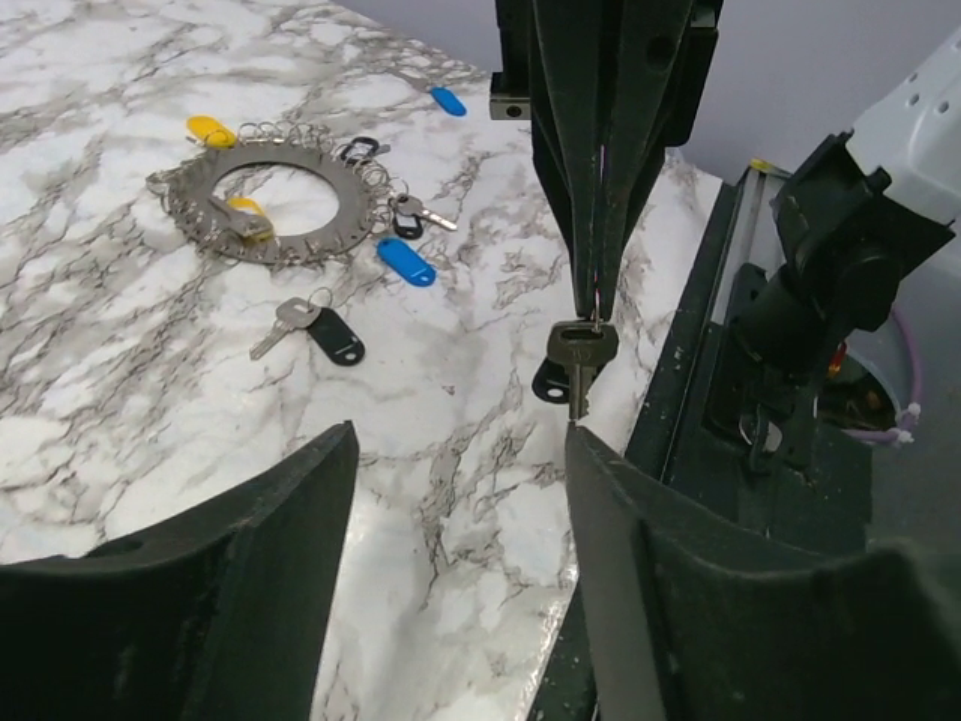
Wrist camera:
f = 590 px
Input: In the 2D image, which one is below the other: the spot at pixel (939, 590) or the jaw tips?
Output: In the 2D image, the spot at pixel (939, 590) is below the jaw tips.
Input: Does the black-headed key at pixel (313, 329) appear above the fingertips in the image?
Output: Yes.
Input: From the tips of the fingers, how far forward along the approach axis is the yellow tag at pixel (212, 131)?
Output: Looks like 34.4 centimeters.
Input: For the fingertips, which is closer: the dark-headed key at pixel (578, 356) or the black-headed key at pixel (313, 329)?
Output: closer: the dark-headed key
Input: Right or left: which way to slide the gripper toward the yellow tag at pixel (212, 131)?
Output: The answer is left.
